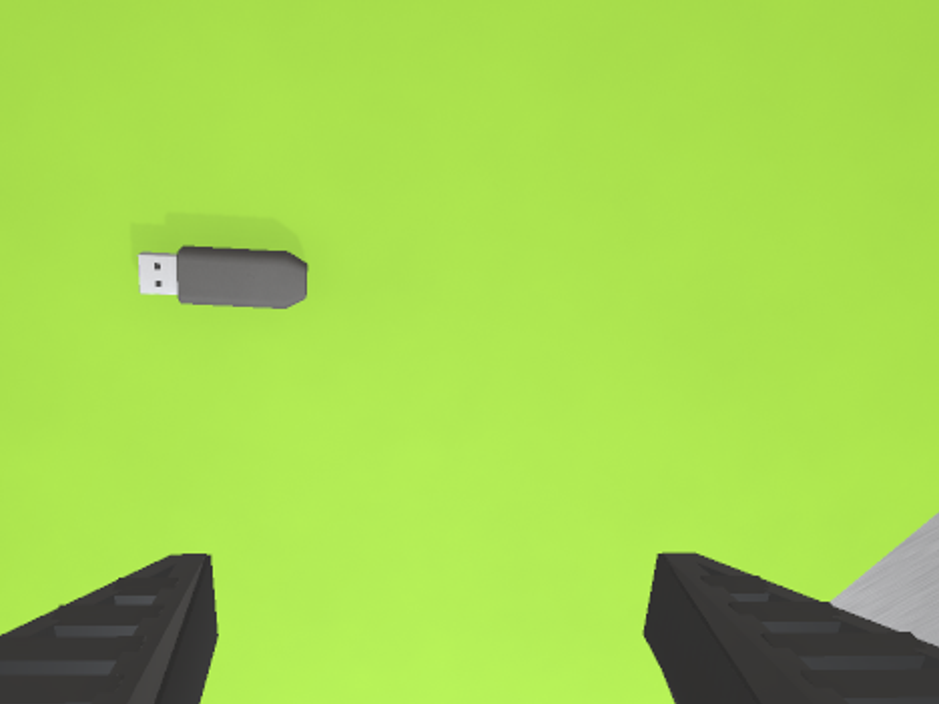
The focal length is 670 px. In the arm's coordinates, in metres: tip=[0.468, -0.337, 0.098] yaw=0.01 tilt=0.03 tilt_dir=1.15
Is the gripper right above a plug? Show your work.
Plug: pixel (225, 277)
Where the gripper would land: (389, 329)
Error right in the image ≈ -0.050 m
Error up in the image ≈ 0.019 m
Image right, in the arm's axes = (cos(yaw), sin(yaw)) = (cos(0.01), sin(0.01)) = (1.000, 0.010)
Image up, in the arm's axes = (-sin(yaw), cos(yaw)) = (-0.010, 1.000)
Move = error right * image right + error up * image up = -0.050 * (1.000, 0.010) + 0.019 * (-0.010, 1.000) = (-0.050, 0.018) m
Target = tip + move = (0.468, -0.337) + (-0.050, 0.018) = (0.418, -0.319) m
Length of the move = sqrt((-0.050)^2 + 0.018^2) = 0.053 m
Lined up (within 0.02 m)? 0.053 >= 0.02, so no
